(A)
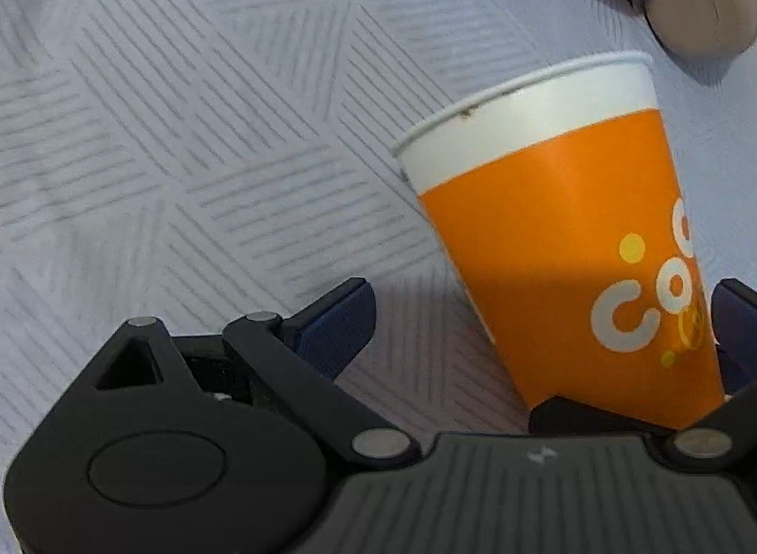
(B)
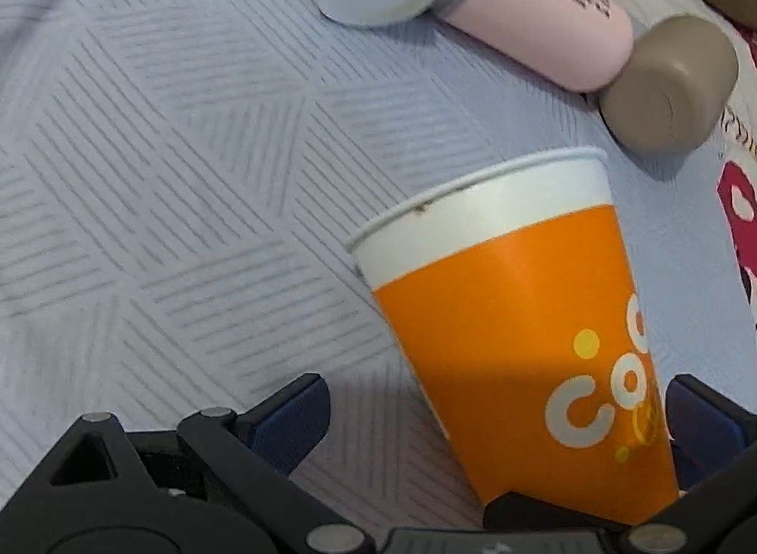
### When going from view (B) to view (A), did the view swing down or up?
down

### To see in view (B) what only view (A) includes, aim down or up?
down

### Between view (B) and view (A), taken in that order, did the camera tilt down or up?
down

